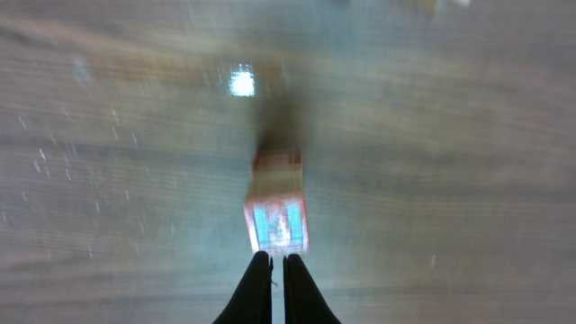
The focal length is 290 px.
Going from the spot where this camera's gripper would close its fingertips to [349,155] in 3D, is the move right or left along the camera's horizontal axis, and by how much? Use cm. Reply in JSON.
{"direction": "right", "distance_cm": 4.3}

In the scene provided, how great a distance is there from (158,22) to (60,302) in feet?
0.771

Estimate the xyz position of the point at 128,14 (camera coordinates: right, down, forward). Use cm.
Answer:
(-9.0, -8.4, 16.6)

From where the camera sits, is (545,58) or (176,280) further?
(176,280)

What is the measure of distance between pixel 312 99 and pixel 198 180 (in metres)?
0.094

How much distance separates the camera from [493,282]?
0.227 m

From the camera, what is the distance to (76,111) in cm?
18.4

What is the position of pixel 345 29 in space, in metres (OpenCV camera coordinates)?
(0.035, -0.076, 0.168)

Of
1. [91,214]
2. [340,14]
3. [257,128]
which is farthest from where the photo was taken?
[91,214]

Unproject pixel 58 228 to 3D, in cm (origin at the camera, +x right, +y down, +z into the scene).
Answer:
(-16.7, 5.0, 21.3)

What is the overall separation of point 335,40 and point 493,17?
0.091 meters

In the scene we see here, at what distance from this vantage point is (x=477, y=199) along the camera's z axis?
0.203m

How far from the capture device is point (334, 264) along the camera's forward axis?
0.730ft

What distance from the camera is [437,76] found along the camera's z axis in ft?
0.579

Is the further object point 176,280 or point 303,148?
point 176,280

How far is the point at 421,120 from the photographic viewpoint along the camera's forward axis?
0.185 m

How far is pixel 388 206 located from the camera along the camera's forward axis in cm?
20.6

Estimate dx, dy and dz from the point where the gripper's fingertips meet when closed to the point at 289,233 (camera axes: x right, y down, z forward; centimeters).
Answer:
(0.2, 0.0, 4.4)

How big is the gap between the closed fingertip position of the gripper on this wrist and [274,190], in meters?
0.053

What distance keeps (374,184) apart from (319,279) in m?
0.088

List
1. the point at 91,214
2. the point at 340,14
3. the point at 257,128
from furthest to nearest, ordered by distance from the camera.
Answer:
the point at 91,214 > the point at 257,128 > the point at 340,14

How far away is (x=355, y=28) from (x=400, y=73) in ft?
0.126

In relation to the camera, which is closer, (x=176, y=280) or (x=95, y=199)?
(x=95, y=199)

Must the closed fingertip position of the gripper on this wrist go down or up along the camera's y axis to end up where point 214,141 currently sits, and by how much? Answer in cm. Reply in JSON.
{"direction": "up", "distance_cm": 4.7}

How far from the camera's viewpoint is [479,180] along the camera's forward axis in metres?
0.199

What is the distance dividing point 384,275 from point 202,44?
0.685ft

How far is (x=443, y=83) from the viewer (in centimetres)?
17.8
